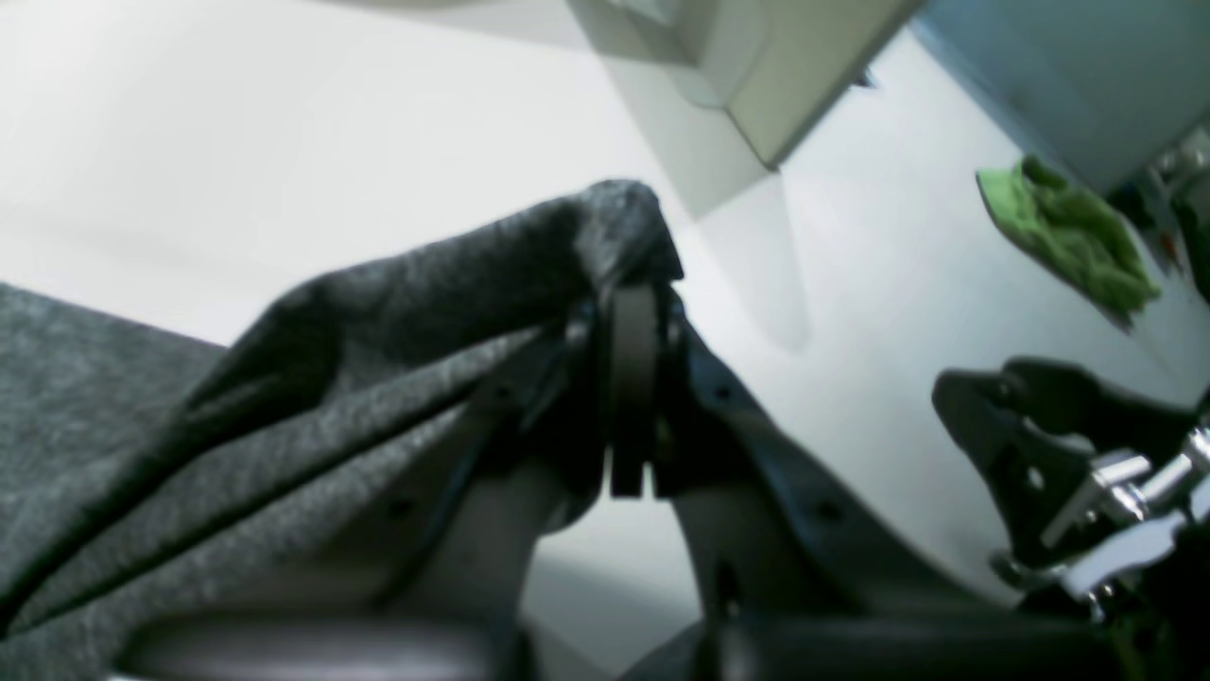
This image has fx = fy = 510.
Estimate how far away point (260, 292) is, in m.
0.284
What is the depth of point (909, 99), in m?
0.794
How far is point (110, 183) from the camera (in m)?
0.283
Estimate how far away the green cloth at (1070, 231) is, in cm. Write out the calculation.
Real size: about 27.7 cm
Edges: (990, 169), (1154, 296)
Size in pixels = sqrt((1154 - 990)^2 + (296 - 169)^2) = 207 px
Depth = focal length * real size / size in pixels = 510 * 27.7 / 207 = 68.2 cm
